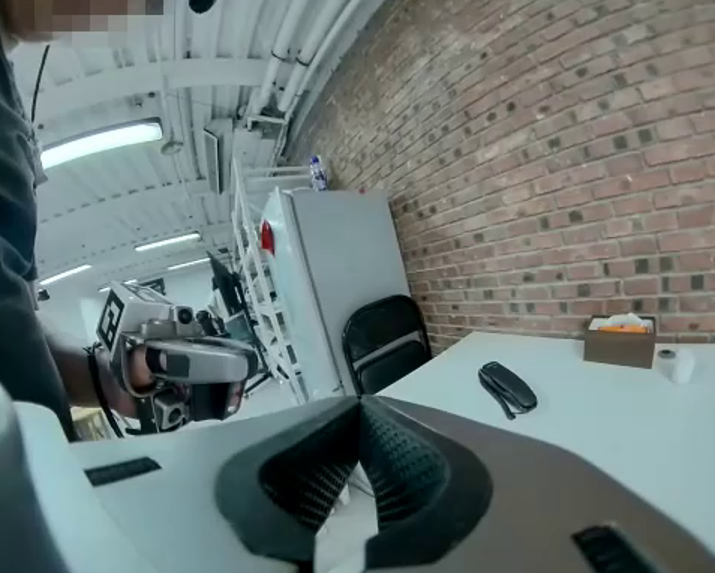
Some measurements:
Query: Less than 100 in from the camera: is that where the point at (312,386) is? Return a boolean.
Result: True
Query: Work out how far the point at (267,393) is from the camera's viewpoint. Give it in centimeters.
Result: It's 267.0 cm away.
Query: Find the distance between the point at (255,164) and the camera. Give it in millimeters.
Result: The depth is 2319 mm.
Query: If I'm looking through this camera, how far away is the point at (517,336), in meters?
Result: It's roughly 0.765 m from the lens.
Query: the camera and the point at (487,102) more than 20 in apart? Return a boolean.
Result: True
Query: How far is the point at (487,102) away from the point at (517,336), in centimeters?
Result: About 90.2 cm, straight-line.
